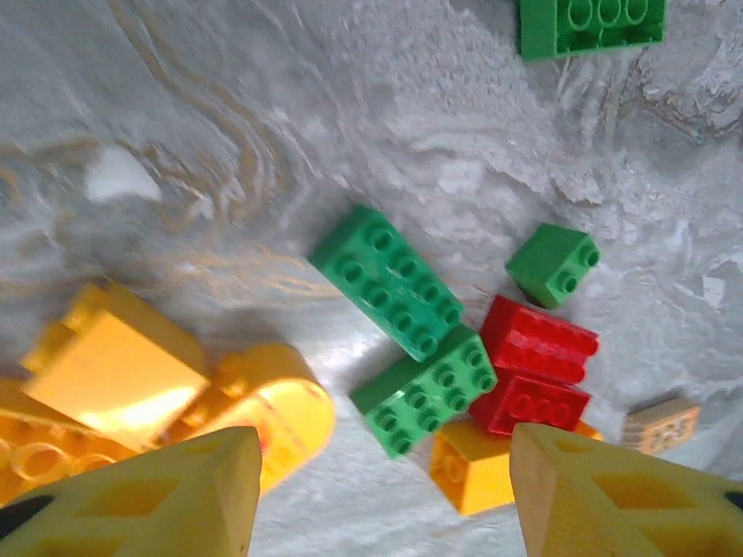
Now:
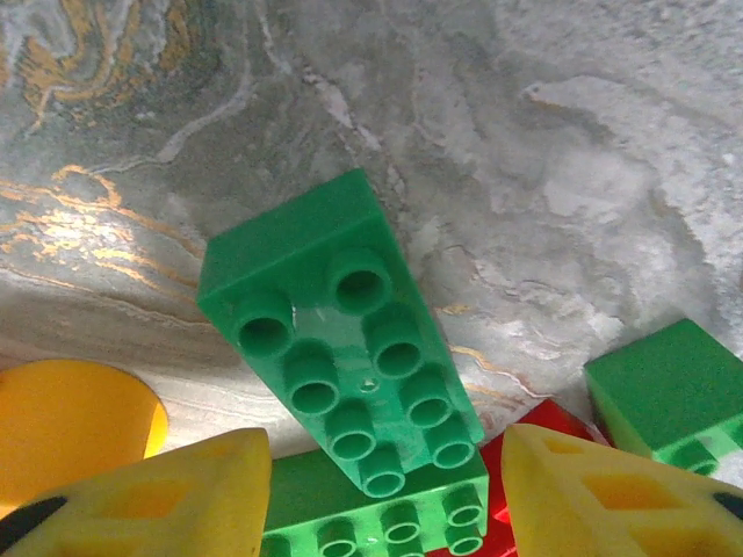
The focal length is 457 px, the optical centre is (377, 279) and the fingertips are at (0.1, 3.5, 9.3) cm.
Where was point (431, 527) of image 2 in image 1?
[462, 381]
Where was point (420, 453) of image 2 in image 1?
[438, 327]
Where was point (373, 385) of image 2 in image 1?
[404, 293]
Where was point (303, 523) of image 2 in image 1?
[395, 394]
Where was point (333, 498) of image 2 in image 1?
[406, 376]
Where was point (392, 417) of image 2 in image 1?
[418, 308]
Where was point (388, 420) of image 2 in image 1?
[417, 311]
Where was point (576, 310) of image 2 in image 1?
[484, 238]
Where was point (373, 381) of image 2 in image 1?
[403, 291]
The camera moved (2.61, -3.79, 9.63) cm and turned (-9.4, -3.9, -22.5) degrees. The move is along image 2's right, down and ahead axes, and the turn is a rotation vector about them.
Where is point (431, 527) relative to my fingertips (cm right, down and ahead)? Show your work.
In image 1: (462, 381)
Lens distortion: small
Corrected for the turn = (462, 381) rotated by (9.4, 3.9, 22.5) degrees = (460, 337)
Disparity in y = 337 - 527 = -190 px
Pixels from centre = 337 - 279 = 58 px
Depth = (focal length × move down - pixels from centre × move ahead) / disparity = (457 × (-3.79) - 58 × 9.63) / (-190) = (-1732.03 - 558.54) / (-190) = -2290.57 / (-190) = 12.1 cm
Right of the camera = (x - centre x) × depth / focal length = (431 - 377) × 12.1 / 457 = 1.4 cm
Down from the camera = (y - centre y) × depth / focal length = (527 - 279) × 12.1 / 457 = 6.6 cm
From the fingertips = (right, down, depth) - fingertips = (1.4, 6.6, 12.1) - (0.1, 3.5, 9.3) = (1.3, 3.1, 2.8) cm
Would the fingertips close on that exact spot? no
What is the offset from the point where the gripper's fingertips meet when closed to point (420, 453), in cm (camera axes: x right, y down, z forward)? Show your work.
In image 1: (438, 327)
Lens distortion: small
Corrected for the turn = (438, 327) rotated by (9.4, 3.9, 22.5) degrees = (460, 280)
Disparity in y = 280 - 453 = -173 px
Pixels from centre = 280 - 279 = 1 px
Depth = (focal length × move down - pixels from centre × move ahead) / disparity = (457 × (-3.79) - 1 × 9.63) / (-173) = (-1732.03 - 9.63) / (-173) = -1741.66 / (-173) = 10.1 cm
Right of the camera = (x - centre x) × depth / focal length = (420 - 377) × 10.1 / 457 = 1.0 cm
Down from the camera = (y - centre y) × depth / focal length = (453 - 279) × 10.1 / 457 = 3.8 cm
From the fingertips = (right, down, depth) - fingertips = (1.0, 3.8, 10.1) - (0.1, 3.5, 9.3) = (0.9, 0.3, 0.8) cm
Would the fingertips close on that exact spot? maybe
